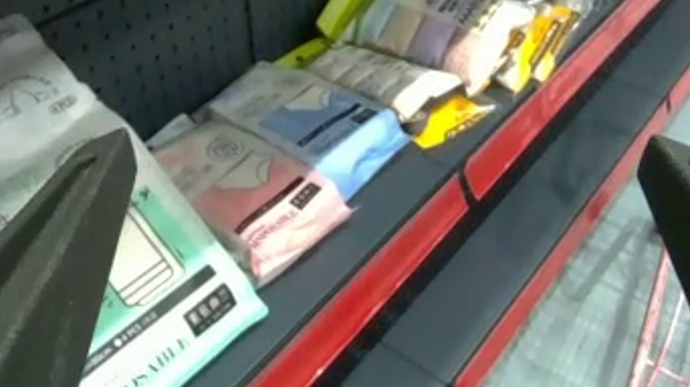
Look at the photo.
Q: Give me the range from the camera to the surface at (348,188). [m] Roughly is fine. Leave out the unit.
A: 0.64
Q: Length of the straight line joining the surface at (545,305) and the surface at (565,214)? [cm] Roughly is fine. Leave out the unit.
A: 16
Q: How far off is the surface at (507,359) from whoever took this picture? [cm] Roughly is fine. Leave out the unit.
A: 109
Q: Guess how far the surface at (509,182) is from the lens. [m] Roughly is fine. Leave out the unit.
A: 1.21
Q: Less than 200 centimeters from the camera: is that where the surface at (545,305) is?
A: yep
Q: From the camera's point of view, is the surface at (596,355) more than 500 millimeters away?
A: yep
